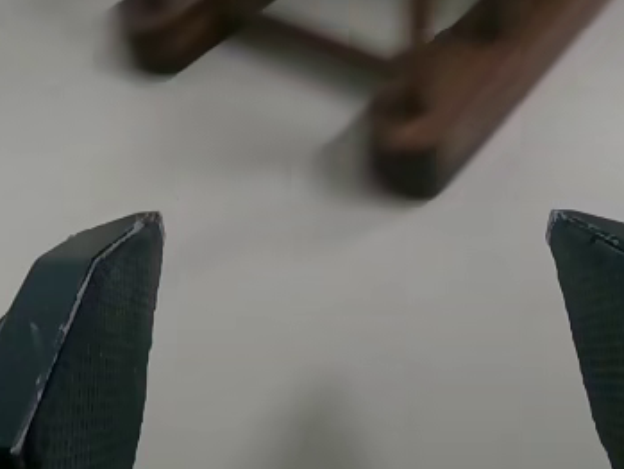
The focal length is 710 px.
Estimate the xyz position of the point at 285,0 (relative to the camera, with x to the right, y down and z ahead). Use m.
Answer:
(-0.009, -0.082, 0.243)

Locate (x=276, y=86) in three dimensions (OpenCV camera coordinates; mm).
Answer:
(-11, -45, 212)

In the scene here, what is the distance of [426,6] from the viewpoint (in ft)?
0.50

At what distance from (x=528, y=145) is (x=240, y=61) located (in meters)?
0.09

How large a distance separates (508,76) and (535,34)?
18 mm

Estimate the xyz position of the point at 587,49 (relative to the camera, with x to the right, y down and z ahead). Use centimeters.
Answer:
(8.5, -5.7, 21.6)

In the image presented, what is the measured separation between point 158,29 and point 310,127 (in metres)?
0.06

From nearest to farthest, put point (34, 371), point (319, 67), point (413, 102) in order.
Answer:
point (34, 371), point (413, 102), point (319, 67)

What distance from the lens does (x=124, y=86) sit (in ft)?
0.72

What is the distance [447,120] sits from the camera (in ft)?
0.57

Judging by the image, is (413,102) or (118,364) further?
(413,102)

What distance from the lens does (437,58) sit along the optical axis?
0.614 ft

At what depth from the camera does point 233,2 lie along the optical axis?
0.735ft

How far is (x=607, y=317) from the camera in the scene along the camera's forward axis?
8.9 centimetres

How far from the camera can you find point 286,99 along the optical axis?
20.8 centimetres

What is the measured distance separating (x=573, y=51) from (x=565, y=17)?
0.01 meters

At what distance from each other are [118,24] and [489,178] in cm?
12.1

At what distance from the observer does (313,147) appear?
19.4 centimetres

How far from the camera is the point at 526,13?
198 mm

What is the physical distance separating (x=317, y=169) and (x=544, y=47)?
0.253 feet

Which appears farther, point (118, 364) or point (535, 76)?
point (535, 76)

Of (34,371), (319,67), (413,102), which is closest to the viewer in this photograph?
(34,371)

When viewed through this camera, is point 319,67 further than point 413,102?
Yes
